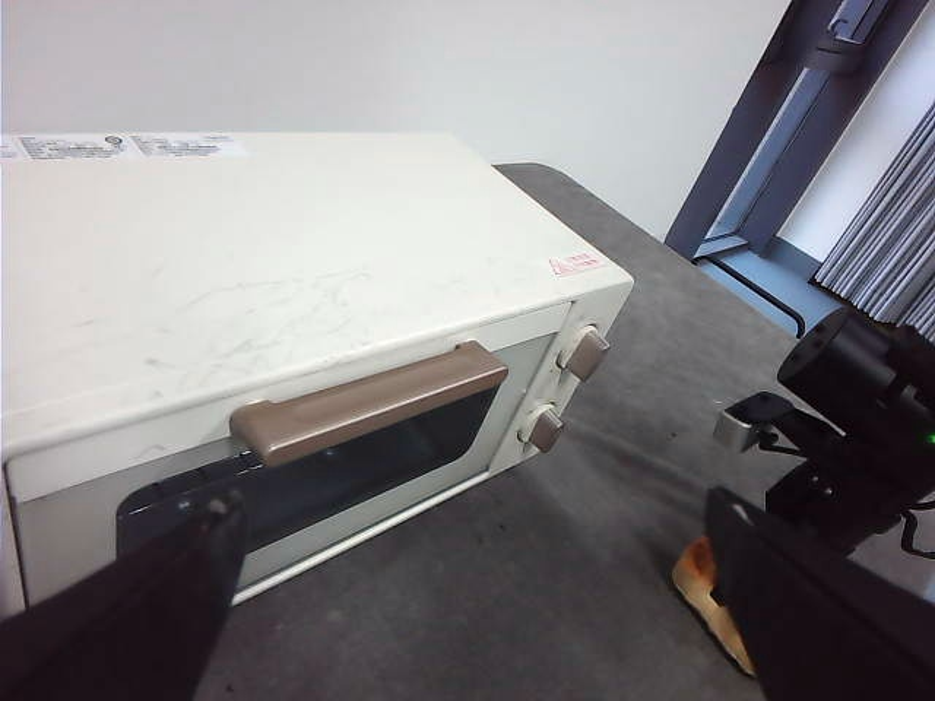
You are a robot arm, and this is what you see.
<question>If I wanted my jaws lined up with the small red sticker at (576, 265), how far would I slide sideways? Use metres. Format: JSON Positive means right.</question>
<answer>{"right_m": 0.062}</answer>
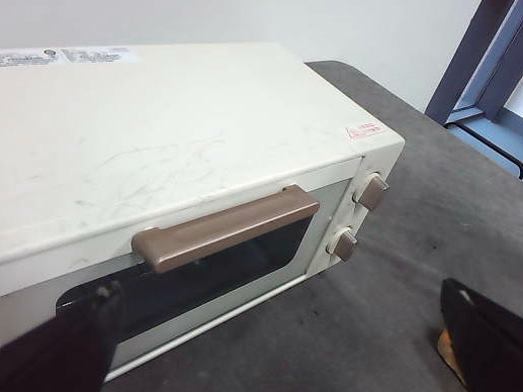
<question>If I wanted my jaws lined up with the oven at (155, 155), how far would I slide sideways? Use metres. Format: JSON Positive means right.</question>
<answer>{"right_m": -0.088}</answer>
